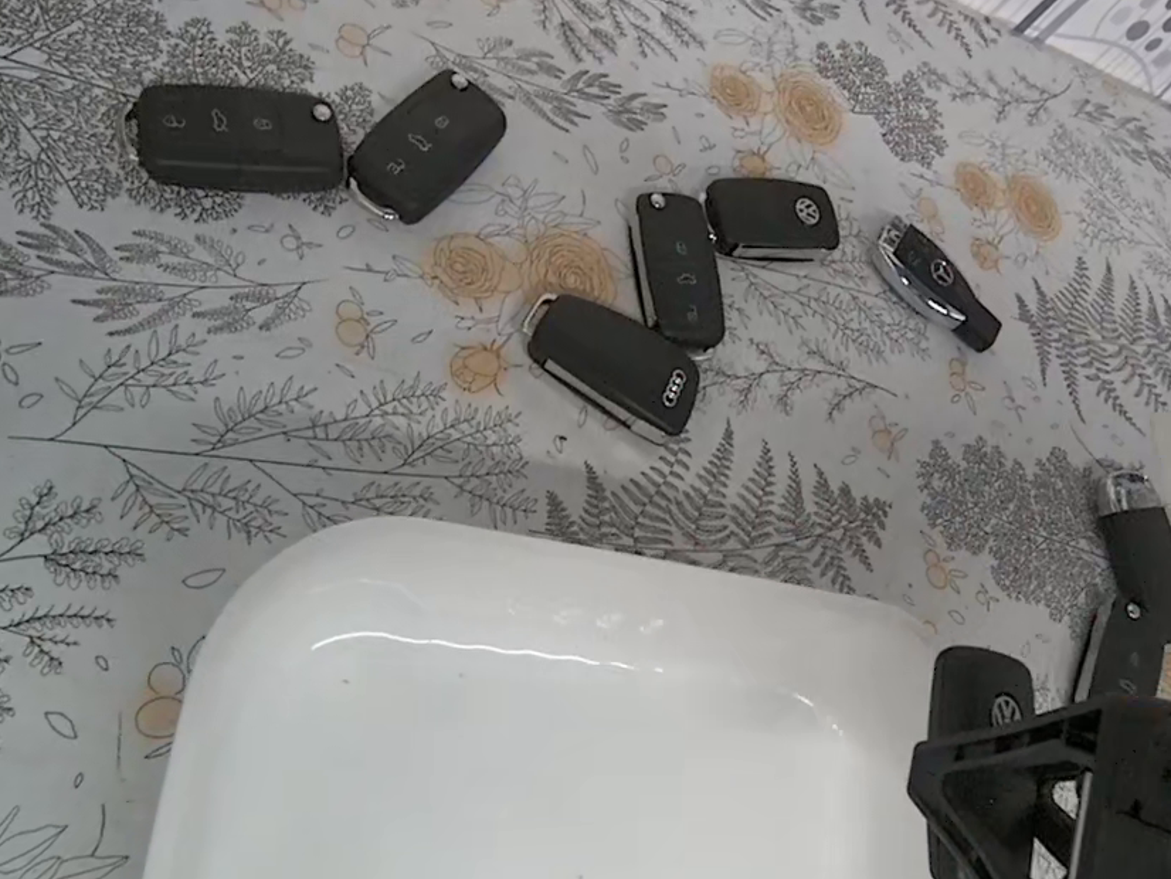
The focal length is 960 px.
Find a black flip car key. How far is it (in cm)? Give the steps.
Position in the image: (672, 243)
Edges: (662, 193), (689, 349)
Apparent size = √((689 − 662)² + (349 − 193)²) = 158 px
Actual size ≈ 6.4 cm
Distance from the camera = focal length × actual size / apparent size = 960 × 6.4 / 158 = 38.9 cm
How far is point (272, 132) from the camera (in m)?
0.331
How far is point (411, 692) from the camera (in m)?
0.302
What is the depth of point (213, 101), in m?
0.326
